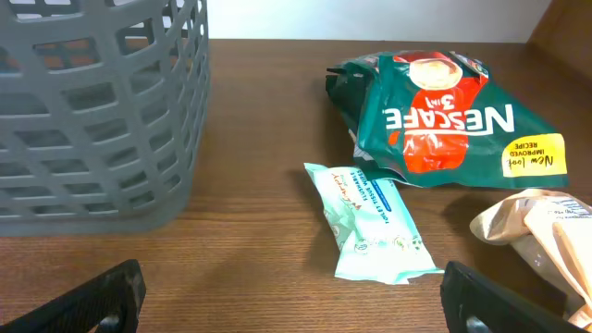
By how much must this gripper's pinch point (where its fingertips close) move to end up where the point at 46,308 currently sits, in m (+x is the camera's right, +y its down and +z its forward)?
(-0.052, -0.004, -0.031)

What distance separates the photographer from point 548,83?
48.3 centimetres

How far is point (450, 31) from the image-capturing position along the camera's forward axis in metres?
0.580

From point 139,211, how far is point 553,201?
31.7 centimetres

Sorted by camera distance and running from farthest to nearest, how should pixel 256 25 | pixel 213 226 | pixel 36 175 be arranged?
pixel 256 25 > pixel 213 226 > pixel 36 175

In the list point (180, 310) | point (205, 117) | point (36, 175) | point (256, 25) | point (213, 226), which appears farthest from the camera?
point (256, 25)

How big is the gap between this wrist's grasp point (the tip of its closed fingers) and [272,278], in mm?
152

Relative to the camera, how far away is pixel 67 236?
25.5cm

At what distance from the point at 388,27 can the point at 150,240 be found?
1.791ft

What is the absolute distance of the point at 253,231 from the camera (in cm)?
26.5

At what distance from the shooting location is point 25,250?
0.802ft

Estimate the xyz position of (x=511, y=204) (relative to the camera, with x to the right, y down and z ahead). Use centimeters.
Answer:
(17.6, 3.2, 23.9)

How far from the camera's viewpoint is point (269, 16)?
547mm

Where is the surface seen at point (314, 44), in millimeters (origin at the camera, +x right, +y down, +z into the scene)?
(40, -225, 560)

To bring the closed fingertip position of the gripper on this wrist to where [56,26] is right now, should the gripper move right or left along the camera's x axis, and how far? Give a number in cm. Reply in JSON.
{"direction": "left", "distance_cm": 9.7}

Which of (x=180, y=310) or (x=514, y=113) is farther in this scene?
(x=514, y=113)

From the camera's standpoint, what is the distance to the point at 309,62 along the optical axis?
0.505 meters

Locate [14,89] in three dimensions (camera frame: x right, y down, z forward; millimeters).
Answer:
(-127, -35, 135)

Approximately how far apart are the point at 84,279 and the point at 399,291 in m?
0.243

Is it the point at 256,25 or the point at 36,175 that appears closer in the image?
the point at 36,175

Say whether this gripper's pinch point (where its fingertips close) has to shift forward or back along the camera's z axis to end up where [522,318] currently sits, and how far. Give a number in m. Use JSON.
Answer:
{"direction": "back", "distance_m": 0.032}

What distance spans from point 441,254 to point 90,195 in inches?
10.95

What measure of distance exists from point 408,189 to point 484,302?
0.244 meters

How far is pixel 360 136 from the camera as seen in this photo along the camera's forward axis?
28.0 cm

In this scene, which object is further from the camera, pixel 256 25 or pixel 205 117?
pixel 256 25

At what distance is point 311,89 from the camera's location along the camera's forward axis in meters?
0.443

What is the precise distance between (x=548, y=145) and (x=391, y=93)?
0.146 meters
